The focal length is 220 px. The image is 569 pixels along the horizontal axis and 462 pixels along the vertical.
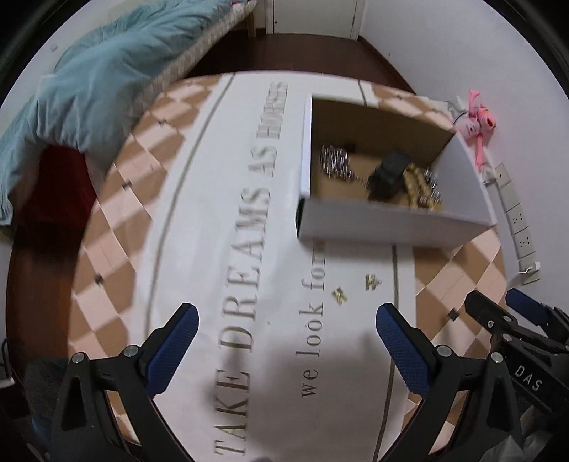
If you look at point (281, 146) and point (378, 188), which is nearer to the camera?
point (378, 188)

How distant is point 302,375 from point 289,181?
0.18 m

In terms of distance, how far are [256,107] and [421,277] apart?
0.29 meters

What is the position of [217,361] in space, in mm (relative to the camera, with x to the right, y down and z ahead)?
(-57, 99, 155)

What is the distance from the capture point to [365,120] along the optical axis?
188 mm

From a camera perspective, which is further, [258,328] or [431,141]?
[431,141]

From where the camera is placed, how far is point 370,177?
207mm

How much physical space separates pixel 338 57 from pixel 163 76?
1.52m

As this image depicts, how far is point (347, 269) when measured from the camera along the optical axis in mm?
185

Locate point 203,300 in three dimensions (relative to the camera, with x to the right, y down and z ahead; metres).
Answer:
(-0.070, 0.050, 0.173)

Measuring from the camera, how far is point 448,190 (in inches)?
7.70

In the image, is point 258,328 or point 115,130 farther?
point 115,130

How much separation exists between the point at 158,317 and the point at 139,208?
0.12 metres

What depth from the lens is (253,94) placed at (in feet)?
0.90

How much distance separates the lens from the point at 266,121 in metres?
0.25

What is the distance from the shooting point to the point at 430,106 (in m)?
0.29

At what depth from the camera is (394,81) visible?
1103 mm
